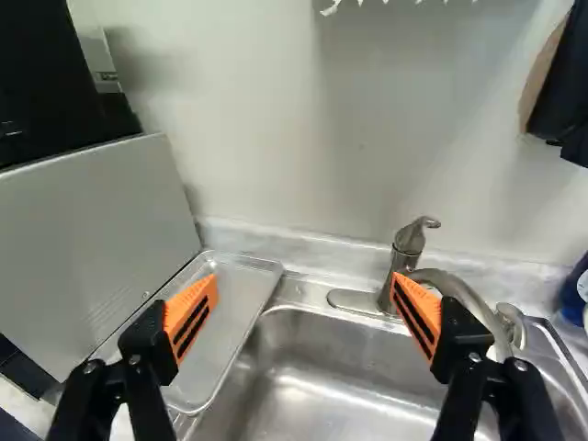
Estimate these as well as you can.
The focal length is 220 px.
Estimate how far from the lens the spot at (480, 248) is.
454 mm.
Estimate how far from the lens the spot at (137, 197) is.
394 mm.
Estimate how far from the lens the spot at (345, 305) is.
465 mm.
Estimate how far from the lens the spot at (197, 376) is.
349 mm.
